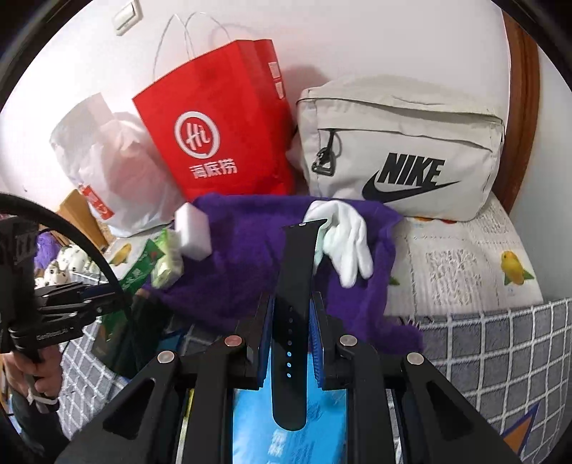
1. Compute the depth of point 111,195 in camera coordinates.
12.2 inches
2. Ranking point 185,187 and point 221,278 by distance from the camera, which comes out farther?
Point 185,187
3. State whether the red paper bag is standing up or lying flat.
The red paper bag is standing up, tilted to one side.
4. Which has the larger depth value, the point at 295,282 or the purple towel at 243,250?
The purple towel
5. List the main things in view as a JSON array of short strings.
["red paper bag", "white plastic bag", "white Nike bag", "purple cloth", "white cloth", "white block", "long black object", "black gripper", "checked fabric"]
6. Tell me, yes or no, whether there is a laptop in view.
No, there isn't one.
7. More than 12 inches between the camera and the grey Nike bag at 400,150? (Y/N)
N
